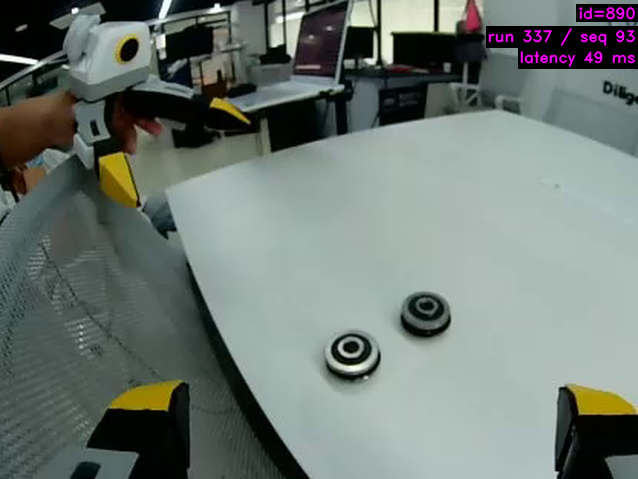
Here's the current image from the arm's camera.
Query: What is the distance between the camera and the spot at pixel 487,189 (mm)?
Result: 510 mm
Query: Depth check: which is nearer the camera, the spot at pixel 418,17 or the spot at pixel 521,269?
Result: The spot at pixel 521,269
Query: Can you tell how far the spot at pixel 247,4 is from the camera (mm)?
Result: 3968 mm
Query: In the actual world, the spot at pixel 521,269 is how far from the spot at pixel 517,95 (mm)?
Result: 2093 mm
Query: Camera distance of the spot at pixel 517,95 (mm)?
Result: 1758 mm
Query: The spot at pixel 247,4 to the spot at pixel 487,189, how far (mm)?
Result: 5172 mm
